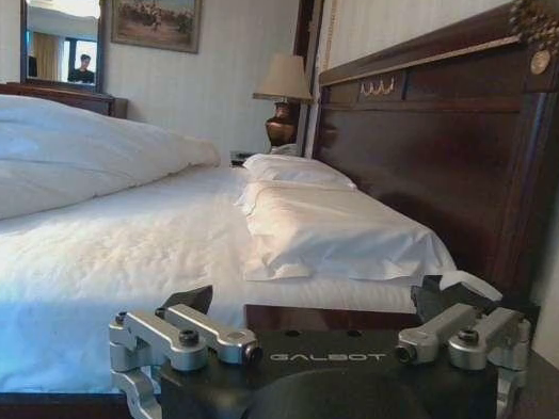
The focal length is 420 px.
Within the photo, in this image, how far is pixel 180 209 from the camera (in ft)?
4.38

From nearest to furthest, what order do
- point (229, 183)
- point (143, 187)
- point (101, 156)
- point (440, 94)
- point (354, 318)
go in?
point (354, 318), point (440, 94), point (101, 156), point (143, 187), point (229, 183)

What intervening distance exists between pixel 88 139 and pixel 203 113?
2.93 meters

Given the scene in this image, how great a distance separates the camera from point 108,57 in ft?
12.91

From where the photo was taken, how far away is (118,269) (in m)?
0.81

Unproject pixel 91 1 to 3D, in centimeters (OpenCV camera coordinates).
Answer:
(-170.8, -189.3, 377.3)

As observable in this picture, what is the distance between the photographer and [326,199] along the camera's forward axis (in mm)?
1160

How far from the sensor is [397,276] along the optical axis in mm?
866

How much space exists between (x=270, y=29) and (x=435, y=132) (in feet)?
10.94

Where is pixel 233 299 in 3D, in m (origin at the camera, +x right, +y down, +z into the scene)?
(-0.084, 0.163, 0.772)

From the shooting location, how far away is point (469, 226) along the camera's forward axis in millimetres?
951

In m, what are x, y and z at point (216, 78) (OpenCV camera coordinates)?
(-0.618, -1.293, 4.093)

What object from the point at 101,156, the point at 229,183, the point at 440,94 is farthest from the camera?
the point at 229,183

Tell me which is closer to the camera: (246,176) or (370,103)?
(370,103)

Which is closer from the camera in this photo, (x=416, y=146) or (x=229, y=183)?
(x=416, y=146)

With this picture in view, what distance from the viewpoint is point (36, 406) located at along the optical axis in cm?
73.3

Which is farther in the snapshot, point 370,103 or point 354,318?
point 370,103

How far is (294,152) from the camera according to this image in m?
2.74

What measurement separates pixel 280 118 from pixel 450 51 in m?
1.98

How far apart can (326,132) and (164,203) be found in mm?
1242

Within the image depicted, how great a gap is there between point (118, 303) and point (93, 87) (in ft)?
12.40

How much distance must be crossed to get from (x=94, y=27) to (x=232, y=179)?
2.79 m

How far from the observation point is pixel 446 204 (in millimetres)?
1061
